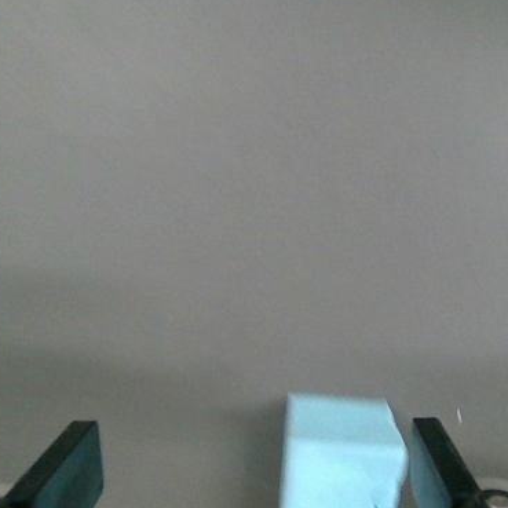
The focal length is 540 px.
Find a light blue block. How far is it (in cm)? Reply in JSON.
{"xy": [344, 463], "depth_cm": 27.4}
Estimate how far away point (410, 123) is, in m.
0.303
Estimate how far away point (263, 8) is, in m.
0.299
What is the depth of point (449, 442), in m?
0.134
